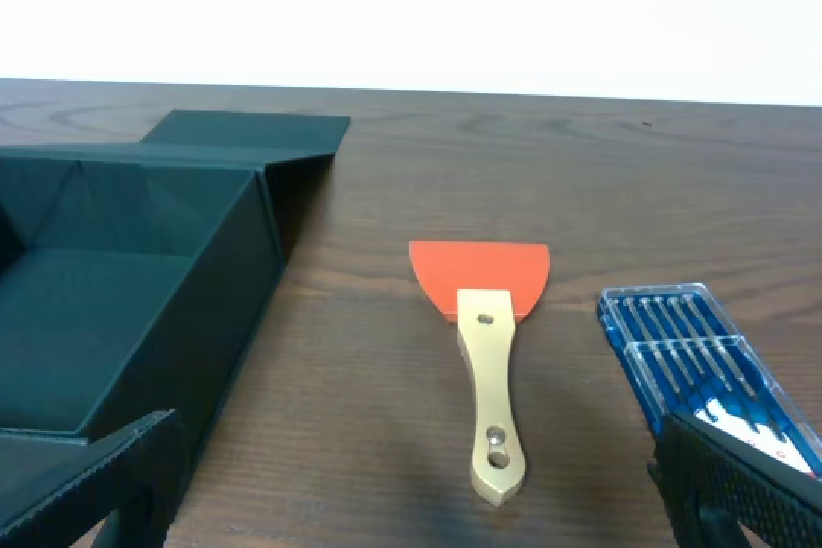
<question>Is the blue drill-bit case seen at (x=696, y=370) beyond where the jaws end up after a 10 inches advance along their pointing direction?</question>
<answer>No</answer>
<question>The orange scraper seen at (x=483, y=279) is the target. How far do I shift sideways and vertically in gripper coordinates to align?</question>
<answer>0.043 meters right; 0.068 meters down</answer>
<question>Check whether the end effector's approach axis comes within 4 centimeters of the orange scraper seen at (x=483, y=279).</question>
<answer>No</answer>
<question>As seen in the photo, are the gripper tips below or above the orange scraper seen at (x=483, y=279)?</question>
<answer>Below</answer>
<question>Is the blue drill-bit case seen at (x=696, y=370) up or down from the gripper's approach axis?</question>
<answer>Down</answer>
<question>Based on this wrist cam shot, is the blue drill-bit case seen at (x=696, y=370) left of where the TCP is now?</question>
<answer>No</answer>
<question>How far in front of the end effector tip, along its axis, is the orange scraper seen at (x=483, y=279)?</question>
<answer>0.222 meters</answer>
